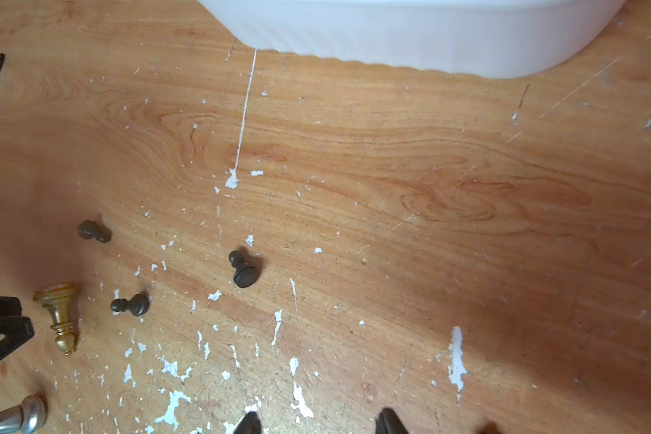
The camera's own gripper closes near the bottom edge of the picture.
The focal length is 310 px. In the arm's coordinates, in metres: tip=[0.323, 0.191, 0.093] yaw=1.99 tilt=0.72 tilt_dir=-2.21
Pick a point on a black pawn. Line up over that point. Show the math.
Black pawn: at (245, 277)
Spot straight below the gripper: (379, 372)
Gap right in the image ≈ -0.083 m
Gap up in the image ≈ 0.048 m
Image right, in the arm's axes = (cos(yaw), sin(yaw)) = (cos(1.99), sin(1.99)) = (-0.407, 0.913)
Image up, in the arm's axes = (-sin(yaw), cos(yaw)) = (-0.913, -0.407)
Move = gap right * image right + gap up * image up = -0.083 * (-0.407, 0.913) + 0.048 * (-0.913, -0.407) = (-0.010, -0.095) m
Target = tip + move = (0.323, 0.191) + (-0.010, -0.095) = (0.313, 0.096) m
Distance to move = sqrt((-0.010)^2 + (-0.095)^2) = 0.096 m
Lined up already (within 0.02 m)? 0.096 >= 0.02, so no
